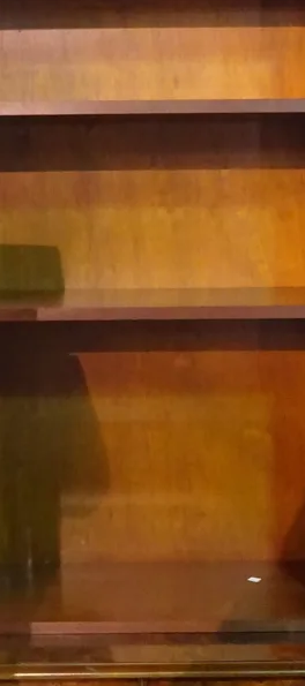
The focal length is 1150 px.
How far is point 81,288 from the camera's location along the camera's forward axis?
2354 millimetres

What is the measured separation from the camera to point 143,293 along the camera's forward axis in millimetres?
2304

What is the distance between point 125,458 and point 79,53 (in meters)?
0.82

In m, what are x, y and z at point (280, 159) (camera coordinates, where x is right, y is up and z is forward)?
(0.26, 0.37, 2.33)

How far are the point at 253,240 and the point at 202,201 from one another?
13cm

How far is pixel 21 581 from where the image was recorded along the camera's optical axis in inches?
91.2

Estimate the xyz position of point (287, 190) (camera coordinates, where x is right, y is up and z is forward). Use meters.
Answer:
(0.27, 0.31, 2.33)

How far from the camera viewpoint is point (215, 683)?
1972 millimetres

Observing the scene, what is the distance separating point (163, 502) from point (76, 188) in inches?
26.5

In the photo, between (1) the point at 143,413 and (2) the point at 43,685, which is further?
(1) the point at 143,413

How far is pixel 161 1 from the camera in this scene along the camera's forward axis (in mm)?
2306

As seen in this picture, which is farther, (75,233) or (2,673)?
(75,233)

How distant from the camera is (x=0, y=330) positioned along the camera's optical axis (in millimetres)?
2355

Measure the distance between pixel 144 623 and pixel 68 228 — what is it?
2.65 feet

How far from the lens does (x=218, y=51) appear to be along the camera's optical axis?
91.1 inches

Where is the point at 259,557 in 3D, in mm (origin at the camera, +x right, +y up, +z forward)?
(226, -454, 2406)

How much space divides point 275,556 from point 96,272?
0.70m

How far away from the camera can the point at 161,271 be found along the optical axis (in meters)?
2.36

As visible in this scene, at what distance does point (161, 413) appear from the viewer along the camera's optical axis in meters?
2.38

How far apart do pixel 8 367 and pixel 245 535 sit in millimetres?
609

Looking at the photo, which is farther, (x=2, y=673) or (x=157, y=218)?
(x=157, y=218)
